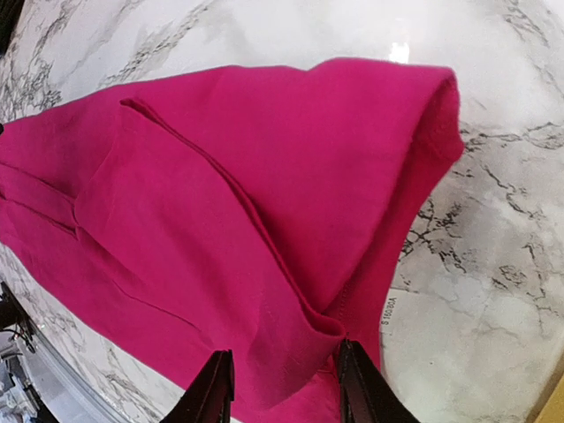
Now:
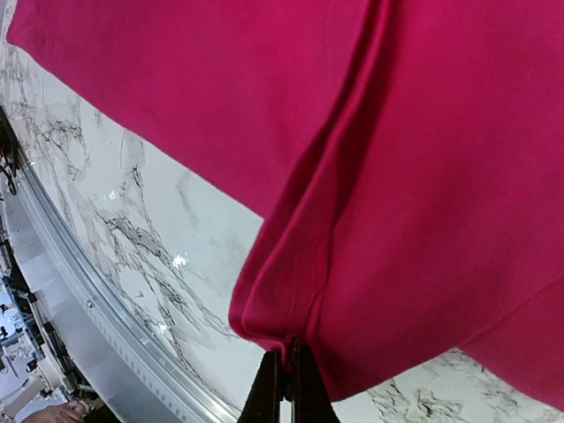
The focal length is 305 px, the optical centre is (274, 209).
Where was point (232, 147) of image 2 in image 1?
[142, 346]
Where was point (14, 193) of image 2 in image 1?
[33, 352]
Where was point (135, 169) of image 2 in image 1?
[111, 350]
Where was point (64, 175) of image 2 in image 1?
[71, 347]
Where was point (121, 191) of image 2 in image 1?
[108, 360]
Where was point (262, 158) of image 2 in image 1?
[152, 352]
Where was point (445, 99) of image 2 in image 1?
[193, 331]
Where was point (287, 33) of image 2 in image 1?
[139, 303]
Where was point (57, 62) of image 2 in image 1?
[45, 280]
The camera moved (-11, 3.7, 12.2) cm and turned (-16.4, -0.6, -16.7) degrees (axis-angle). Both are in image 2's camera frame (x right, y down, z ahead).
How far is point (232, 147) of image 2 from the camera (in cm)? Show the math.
In image 1: (142, 346)
Lens distortion: too large to triangulate
Depth: about 11.7 cm
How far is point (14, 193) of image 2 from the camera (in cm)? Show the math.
In image 1: (33, 352)
Lens distortion: too large to triangulate
Depth: about 43.7 cm
